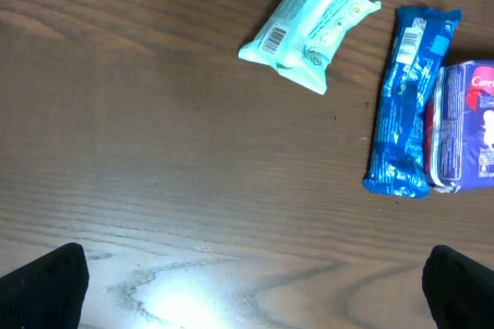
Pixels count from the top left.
**how far left or right do the fingers have to go to be in line with the barcode located at (274,40)**
right by 1.8 centimetres

**If I want the fingers aimed exactly at the blue packet located at (426,25), how do I shift them without going forward?
a) right by 16.8 centimetres and up by 2.1 centimetres
b) left by 16.8 centimetres and down by 2.1 centimetres
c) right by 16.8 centimetres and down by 2.1 centimetres
d) left by 16.8 centimetres and up by 2.1 centimetres**
a

**Is the purple package located at (489,149) less than 70 centimetres from the gripper's fingertips?
a) No
b) Yes**
b

**Please estimate how far the barcode located at (274,40) lies ahead of the gripper tips along its pointing axis.
a) 24.5 centimetres
b) 36.7 centimetres**
a

**How far back from the lens is the blue packet located at (426,25)?
a) 34.2 centimetres
b) 52.4 centimetres**
a

